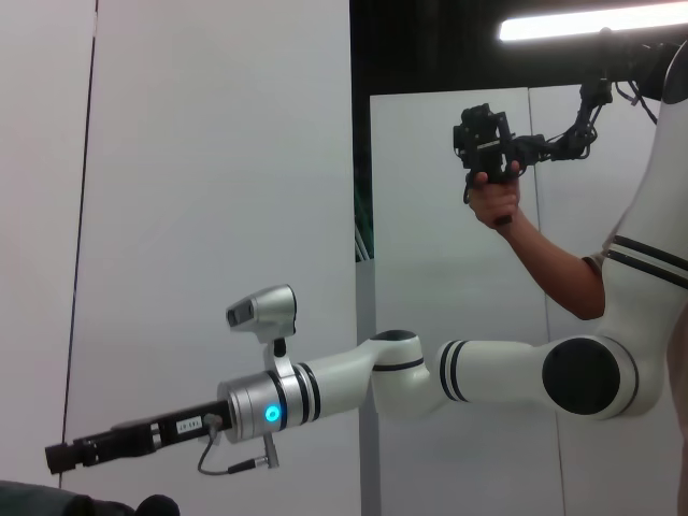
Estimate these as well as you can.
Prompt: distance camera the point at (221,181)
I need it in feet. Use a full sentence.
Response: The estimated depth of the point at (221,181) from the camera is 3.4 feet.

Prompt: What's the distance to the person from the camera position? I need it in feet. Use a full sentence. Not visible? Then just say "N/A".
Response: The camera sees the person at a depth of 3.3 feet.

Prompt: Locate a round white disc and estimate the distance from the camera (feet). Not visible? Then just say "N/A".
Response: N/A

